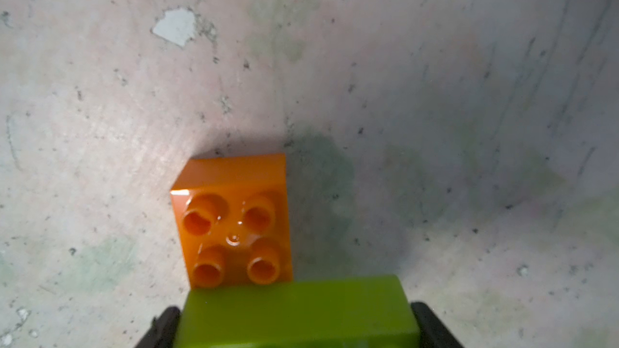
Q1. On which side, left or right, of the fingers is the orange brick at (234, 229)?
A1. left

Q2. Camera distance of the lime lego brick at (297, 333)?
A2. 7.4 centimetres

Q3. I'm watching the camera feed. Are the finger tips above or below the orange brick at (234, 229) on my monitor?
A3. below

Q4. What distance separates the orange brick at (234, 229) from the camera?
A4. 8.1 centimetres

